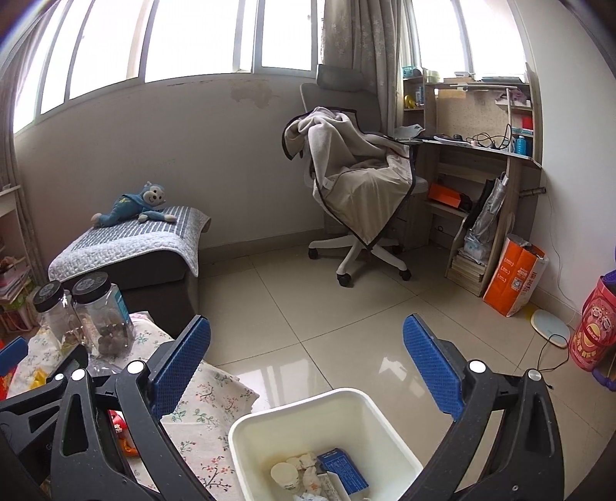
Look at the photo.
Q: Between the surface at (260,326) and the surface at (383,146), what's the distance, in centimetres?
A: 95.0 cm.
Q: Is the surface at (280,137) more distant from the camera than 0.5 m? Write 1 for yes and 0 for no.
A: 1
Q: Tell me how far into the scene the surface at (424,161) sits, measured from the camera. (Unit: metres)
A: 1.236 m.
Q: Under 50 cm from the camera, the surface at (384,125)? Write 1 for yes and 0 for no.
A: 0
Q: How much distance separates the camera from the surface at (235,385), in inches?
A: 16.8 in.
